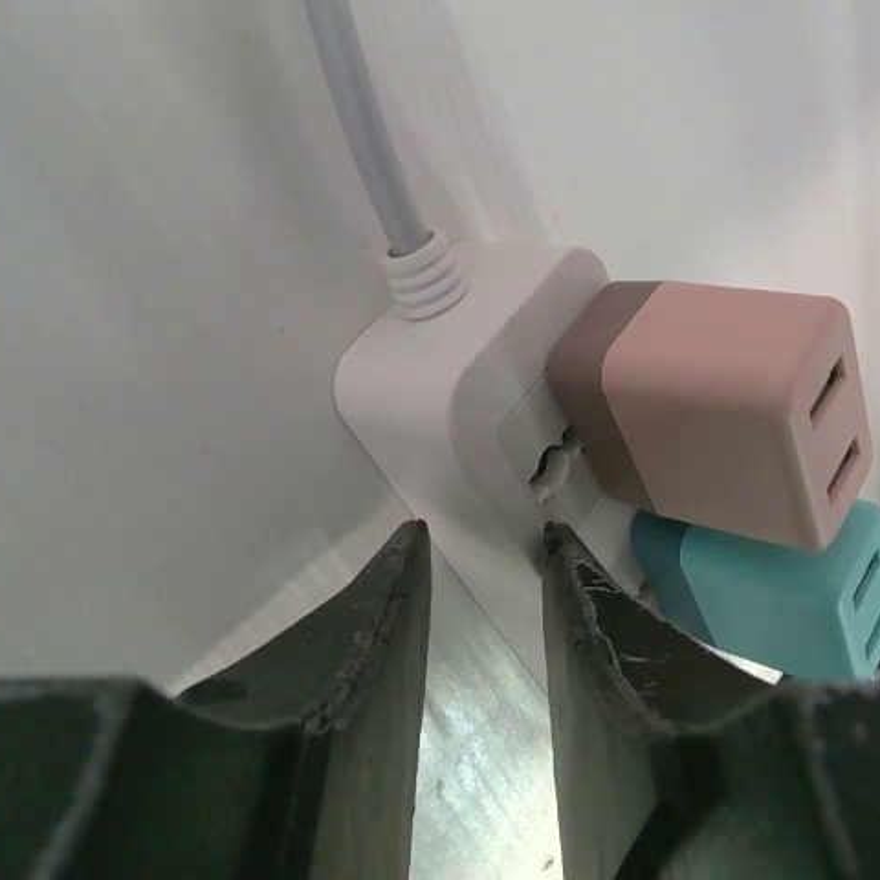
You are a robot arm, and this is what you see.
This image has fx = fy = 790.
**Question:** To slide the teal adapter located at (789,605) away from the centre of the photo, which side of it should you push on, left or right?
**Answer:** Left.

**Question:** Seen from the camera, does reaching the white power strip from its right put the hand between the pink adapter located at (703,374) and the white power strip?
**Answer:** Yes.

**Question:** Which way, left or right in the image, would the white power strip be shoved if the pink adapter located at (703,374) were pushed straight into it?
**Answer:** Left.

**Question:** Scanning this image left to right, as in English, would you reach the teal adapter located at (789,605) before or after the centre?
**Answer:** After.

